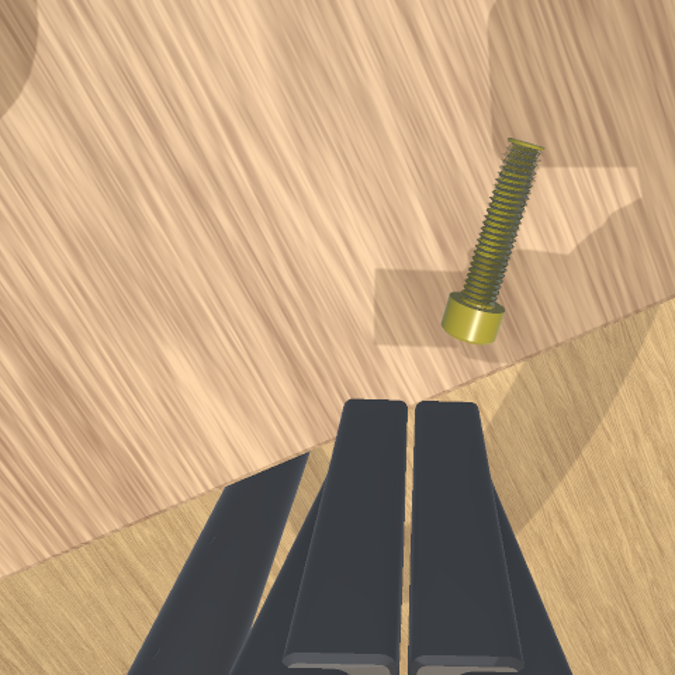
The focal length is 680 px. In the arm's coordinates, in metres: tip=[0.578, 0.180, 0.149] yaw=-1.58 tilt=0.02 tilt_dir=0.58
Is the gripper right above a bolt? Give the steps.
Bolt: at (492, 252)
Spot straight below the gripper: (419, 289)
Offset right in the picture ≈ 0.019 m
Offset up in the picture ≈ 0.013 m
Picture right, in the arm's axes = (cos(yaw), sin(yaw)) = (cos(-1.58), sin(-1.58)) = (-0.009, -1.000)
Picture up, in the arm's axes = (-sin(yaw), cos(yaw)) = (1.000, -0.009)
Move = offset right * picture right + offset up * picture up = 0.019 * (-0.009, -1.000) + 0.013 * (1.000, -0.009) = (0.013, -0.019) m
New position = tip + move = (0.578, 0.180) + (0.013, -0.019) = (0.591, 0.161) m
Length of the move = sqrt(0.013^2 + (-0.019)^2) = 0.023 m
Lined up (within 0.02 m)? 0.023 >= 0.02, so no
